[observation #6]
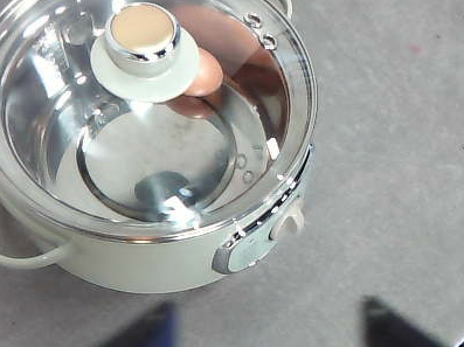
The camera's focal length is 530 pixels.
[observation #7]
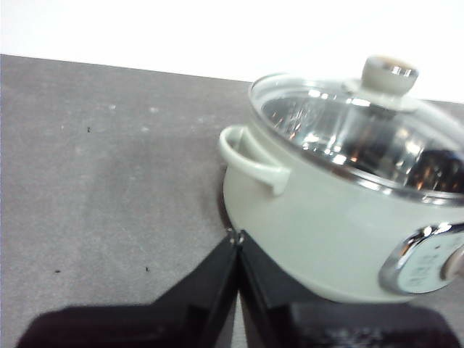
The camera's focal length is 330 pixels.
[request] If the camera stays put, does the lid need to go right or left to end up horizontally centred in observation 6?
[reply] Right
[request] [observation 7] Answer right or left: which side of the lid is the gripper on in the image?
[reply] Left
